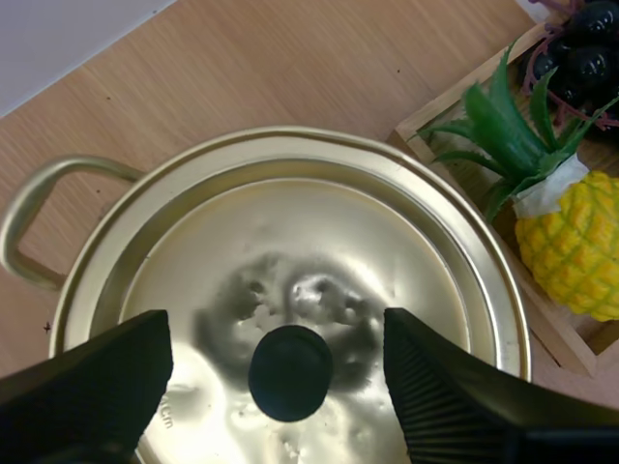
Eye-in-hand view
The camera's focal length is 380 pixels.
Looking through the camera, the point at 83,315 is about 5.3 inches away.
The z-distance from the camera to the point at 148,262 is 5.5 inches.
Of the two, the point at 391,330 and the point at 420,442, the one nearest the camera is the point at 420,442.
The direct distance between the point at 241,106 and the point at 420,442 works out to 7.7 inches.
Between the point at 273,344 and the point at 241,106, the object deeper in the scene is the point at 241,106.
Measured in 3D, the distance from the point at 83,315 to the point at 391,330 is 4.2 inches.
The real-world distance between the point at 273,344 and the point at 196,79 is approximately 6.9 inches.
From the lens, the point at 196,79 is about 8.8 inches away.
